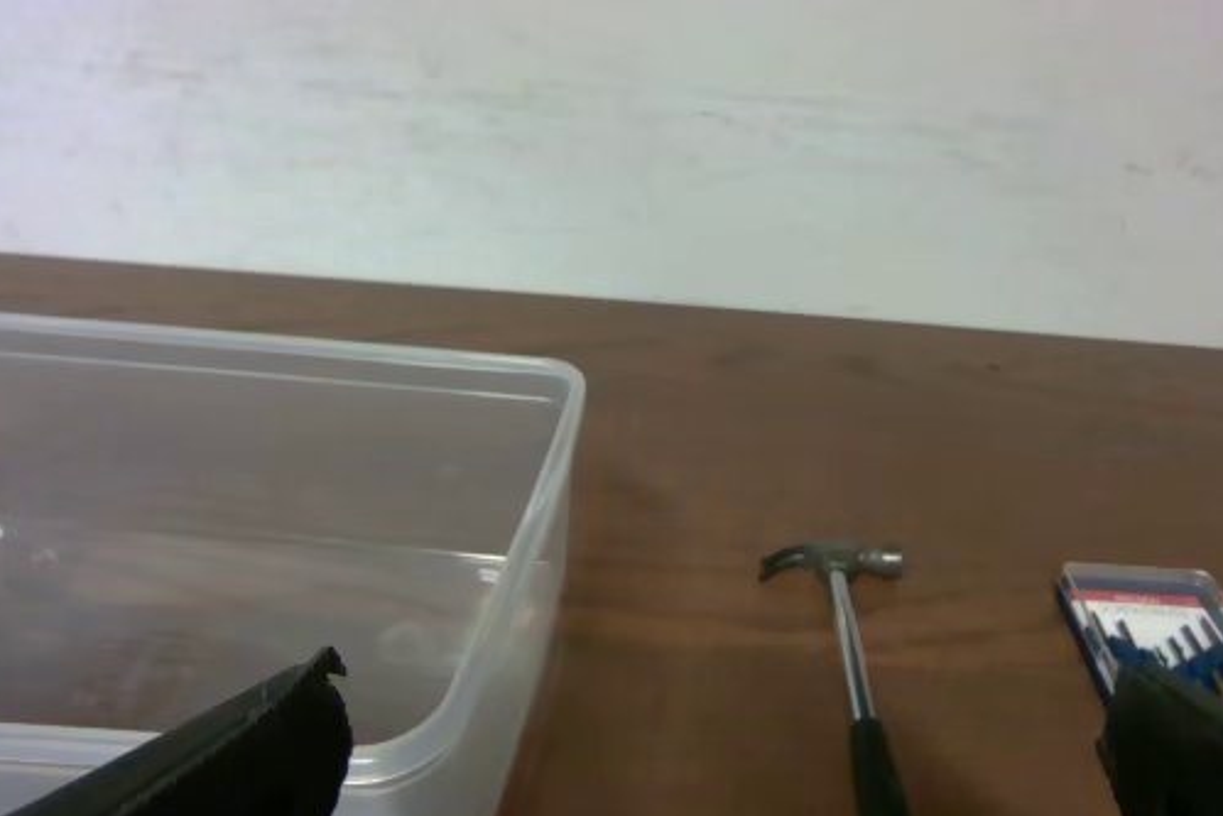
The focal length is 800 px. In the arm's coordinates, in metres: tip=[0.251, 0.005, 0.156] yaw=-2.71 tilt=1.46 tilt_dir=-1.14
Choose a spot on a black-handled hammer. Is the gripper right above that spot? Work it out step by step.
Black-handled hammer: pixel (854, 687)
Where the gripper would land: below the picture
Gap right in the picture ≈ 0.060 m
Gap up in the picture ≈ 0.154 m
Picture right, in the arm's axes = (cos(yaw), sin(yaw)) = (cos(-2.71), sin(-2.71)) = (-0.908, -0.418)
Picture up, in the arm's axes = (-sin(yaw), cos(yaw)) = (0.418, -0.908)
Move = gap right * picture right + gap up * picture up = 0.060 * (-0.908, -0.418) + 0.154 * (0.418, -0.908) = (0.010, -0.165) m
Target = tip + move = (0.251, 0.005) + (0.010, -0.165) = (0.261, -0.160) m
Distance to move = sqrt(0.010^2 + (-0.165)^2) = 0.165 m
Lined up (within 0.02 m)? 0.165 >= 0.02, so no
